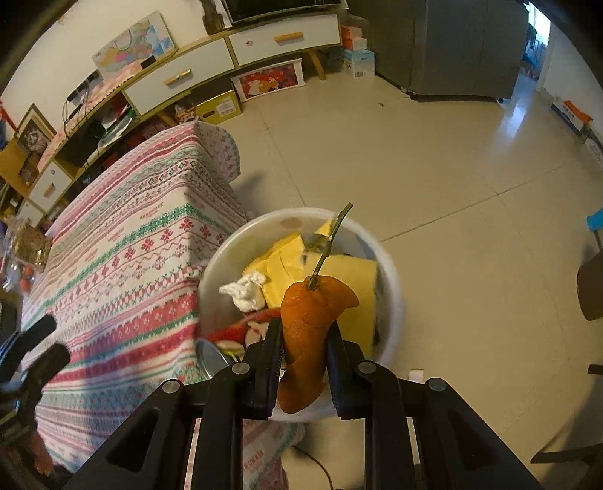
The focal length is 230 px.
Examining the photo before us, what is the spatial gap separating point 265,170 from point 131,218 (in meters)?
0.491

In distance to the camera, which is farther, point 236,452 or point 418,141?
point 418,141

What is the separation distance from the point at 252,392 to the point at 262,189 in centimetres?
63.0

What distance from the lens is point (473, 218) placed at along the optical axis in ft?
1.646

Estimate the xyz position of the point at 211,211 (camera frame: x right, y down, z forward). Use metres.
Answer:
(-0.121, -0.072, 0.288)

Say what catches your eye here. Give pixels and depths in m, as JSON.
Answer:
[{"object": "orange peel", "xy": [309, 324], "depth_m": 0.101}, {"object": "white bin", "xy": [392, 302], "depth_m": 0.165}]

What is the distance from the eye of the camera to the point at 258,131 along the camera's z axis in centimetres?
75.3

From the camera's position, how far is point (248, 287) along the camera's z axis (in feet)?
0.710

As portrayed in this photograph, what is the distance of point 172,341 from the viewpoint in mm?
177

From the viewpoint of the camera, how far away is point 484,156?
22.66 inches

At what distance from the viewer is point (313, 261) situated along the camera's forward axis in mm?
196

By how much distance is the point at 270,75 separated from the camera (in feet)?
2.600

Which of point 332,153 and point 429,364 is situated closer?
point 429,364

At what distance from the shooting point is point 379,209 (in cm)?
55.3

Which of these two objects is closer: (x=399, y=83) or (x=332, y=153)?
(x=332, y=153)

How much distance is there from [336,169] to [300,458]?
2.417ft

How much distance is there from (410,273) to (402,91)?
2.907 feet

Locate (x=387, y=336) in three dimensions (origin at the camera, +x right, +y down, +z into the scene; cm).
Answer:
(6.3, 5.3, 15.9)
